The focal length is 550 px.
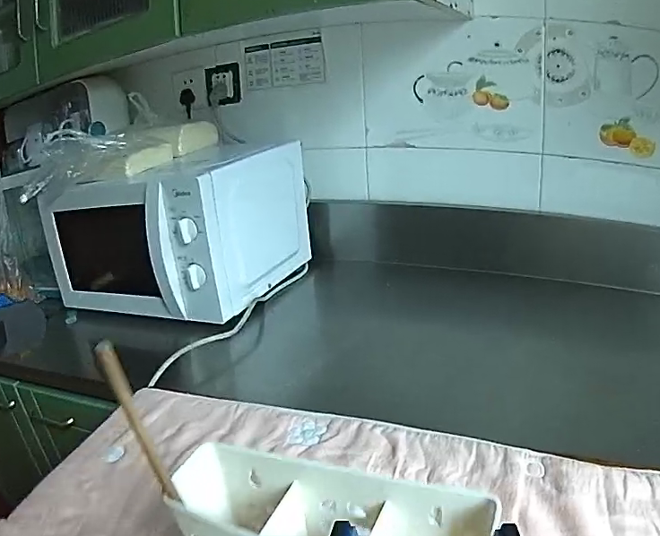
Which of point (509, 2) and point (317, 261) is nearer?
point (509, 2)

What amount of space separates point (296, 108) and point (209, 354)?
54.3cm

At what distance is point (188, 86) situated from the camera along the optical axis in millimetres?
1169

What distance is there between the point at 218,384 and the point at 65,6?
0.76 meters

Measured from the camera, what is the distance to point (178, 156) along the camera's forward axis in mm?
1021

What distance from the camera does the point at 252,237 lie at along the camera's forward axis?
0.92 m

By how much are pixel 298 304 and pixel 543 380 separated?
44.8 centimetres

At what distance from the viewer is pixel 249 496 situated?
0.34m

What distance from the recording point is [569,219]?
922 millimetres

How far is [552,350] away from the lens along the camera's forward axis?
719 mm

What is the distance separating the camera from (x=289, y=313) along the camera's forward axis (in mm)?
915

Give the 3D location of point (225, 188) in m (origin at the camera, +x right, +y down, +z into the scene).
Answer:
(-0.161, -0.126, 0.841)

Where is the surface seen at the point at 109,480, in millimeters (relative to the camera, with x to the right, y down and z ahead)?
(-246, 214, 533)

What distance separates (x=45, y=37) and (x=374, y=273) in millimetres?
805

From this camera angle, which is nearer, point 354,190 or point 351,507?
point 351,507

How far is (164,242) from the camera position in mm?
841

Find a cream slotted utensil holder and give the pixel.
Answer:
[323,518]

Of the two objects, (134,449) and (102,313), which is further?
(102,313)
